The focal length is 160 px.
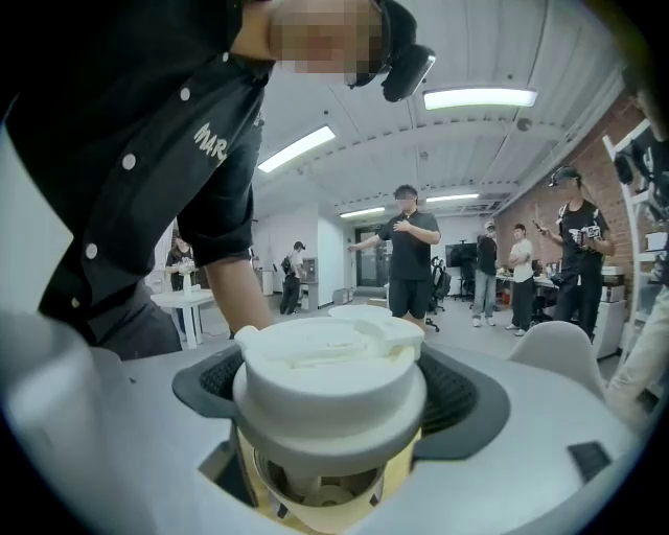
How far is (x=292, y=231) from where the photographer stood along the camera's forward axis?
4.397m

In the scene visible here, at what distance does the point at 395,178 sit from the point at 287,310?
377.9 centimetres

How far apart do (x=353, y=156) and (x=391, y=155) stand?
669mm

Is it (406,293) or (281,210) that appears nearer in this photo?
(406,293)

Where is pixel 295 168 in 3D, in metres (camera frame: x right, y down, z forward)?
(-0.701, -1.822, 2.688)

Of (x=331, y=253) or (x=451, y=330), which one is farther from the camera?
(x=331, y=253)

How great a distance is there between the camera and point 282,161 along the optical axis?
6.217 ft

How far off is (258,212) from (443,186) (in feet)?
17.151

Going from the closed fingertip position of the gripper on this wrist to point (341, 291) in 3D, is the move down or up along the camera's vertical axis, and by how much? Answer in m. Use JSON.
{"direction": "down", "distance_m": 0.696}

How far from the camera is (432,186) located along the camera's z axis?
3.115 metres

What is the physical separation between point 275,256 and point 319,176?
107.25 inches

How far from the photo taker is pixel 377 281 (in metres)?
5.661

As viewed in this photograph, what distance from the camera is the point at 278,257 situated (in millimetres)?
4603

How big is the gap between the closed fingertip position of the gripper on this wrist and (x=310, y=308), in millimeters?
3863

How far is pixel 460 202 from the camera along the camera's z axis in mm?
3386

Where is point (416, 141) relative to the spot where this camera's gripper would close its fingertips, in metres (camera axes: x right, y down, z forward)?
(1.179, -1.780, 1.623)

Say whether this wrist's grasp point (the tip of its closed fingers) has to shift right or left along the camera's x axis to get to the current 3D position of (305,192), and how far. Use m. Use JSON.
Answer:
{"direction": "left", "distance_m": 0.651}

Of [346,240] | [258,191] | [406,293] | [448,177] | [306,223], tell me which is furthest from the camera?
[346,240]

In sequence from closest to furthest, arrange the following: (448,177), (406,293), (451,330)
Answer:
(406,293)
(451,330)
(448,177)

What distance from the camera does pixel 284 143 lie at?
2005mm

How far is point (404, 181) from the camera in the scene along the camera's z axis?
10.070ft

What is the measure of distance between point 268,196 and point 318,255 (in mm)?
1991

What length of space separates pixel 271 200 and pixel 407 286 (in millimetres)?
3945

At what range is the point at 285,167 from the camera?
2.625 meters

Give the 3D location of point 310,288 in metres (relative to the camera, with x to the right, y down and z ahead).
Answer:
(-0.534, 0.590, 3.885)

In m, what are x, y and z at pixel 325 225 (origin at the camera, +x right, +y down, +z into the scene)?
(-0.191, -1.109, 4.308)
